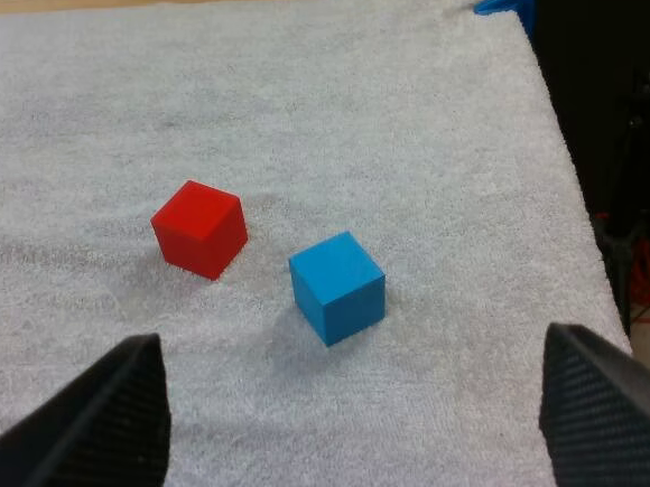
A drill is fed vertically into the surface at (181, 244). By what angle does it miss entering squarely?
85°
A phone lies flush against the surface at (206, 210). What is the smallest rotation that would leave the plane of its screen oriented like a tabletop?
1°
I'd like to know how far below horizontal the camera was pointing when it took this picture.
47°
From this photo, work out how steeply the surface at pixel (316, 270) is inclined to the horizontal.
2°
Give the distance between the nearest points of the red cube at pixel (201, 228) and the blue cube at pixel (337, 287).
5.2 cm
